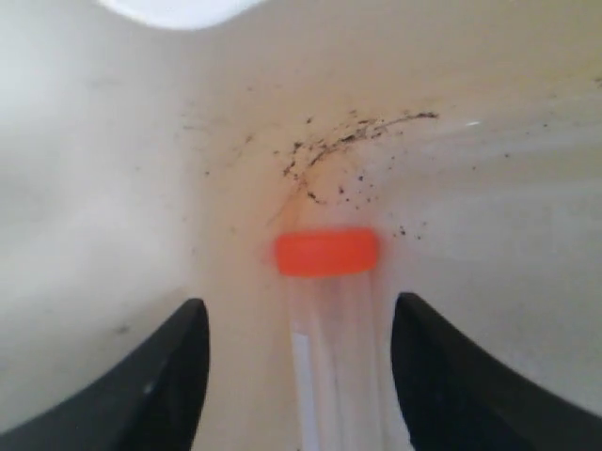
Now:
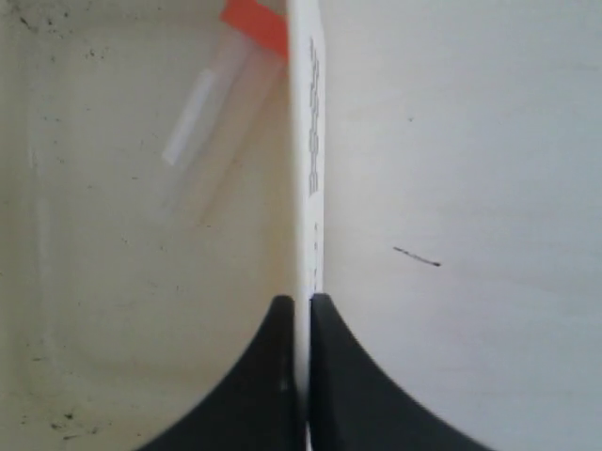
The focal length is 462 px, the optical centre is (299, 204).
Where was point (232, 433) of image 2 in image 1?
on the gripper
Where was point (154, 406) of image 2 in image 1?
out of view
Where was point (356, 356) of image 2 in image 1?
on the gripper
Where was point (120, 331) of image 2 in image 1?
out of view
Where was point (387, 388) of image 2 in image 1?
on the gripper
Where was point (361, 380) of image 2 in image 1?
on the gripper
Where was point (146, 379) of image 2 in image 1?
out of view
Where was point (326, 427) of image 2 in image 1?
on the gripper
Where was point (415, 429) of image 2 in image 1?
on the gripper
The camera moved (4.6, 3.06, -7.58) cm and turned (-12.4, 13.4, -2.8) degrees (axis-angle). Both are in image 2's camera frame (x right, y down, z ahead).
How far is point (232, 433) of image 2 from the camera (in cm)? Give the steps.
In image 1: it moves with the camera, so can't triangulate
Estimated depth ≈ 6.2 cm
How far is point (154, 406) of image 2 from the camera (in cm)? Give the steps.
In image 1: out of view, so can't triangulate
Estimated depth ≈ 22.1 cm
